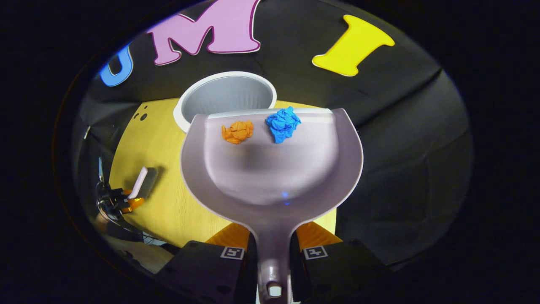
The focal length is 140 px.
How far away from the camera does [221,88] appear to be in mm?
338

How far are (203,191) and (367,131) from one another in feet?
2.333

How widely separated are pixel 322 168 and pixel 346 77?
40.4 centimetres

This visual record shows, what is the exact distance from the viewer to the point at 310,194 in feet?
0.498

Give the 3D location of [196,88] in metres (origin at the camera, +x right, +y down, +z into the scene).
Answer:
(-0.197, -0.202, 0.279)

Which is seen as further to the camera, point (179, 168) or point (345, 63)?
point (179, 168)

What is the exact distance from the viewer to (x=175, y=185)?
0.410 m

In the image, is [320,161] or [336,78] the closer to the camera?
[320,161]

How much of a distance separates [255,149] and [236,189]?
0.063 meters

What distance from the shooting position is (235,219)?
11.3 centimetres

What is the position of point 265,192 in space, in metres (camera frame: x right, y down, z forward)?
(-0.006, 0.051, 0.158)

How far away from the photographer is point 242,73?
0.308 meters

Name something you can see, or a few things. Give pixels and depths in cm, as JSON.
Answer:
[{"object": "dustpan", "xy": [270, 169], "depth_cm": 16.9}, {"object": "garbage bin", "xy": [225, 94], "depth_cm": 36.9}]

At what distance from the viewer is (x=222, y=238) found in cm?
8.5

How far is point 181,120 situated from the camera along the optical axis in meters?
0.225

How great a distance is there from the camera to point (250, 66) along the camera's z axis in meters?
0.345

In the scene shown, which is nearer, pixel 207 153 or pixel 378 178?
pixel 207 153

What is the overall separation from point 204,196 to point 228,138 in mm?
92
